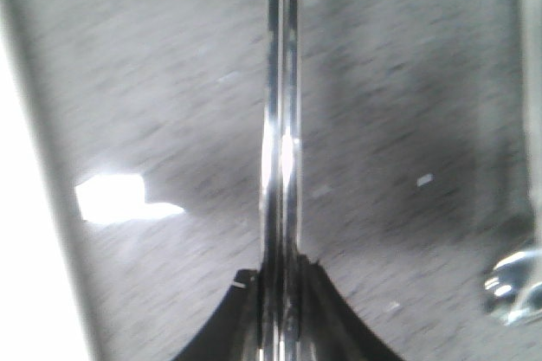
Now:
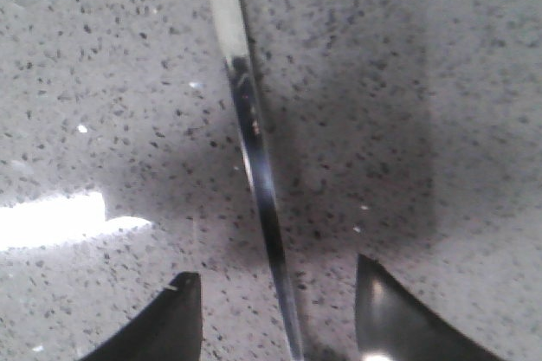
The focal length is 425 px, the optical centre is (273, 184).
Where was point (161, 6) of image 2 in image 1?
out of view
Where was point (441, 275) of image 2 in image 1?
out of view
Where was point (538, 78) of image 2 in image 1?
out of view
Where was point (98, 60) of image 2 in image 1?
out of view
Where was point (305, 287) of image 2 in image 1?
out of view
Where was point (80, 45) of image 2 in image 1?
out of view
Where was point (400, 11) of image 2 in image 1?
out of view
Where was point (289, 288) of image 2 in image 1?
out of view
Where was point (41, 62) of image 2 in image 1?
out of view
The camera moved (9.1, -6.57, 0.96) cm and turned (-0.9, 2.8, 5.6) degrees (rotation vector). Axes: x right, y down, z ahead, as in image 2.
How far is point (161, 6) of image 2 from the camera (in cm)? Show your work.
Same point in image 1: out of view, so can't triangulate
Depth by eye ≈ 13.1 cm
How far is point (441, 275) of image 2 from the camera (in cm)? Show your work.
Same point in image 1: out of view, so can't triangulate
Depth by eye ≈ 16.3 cm
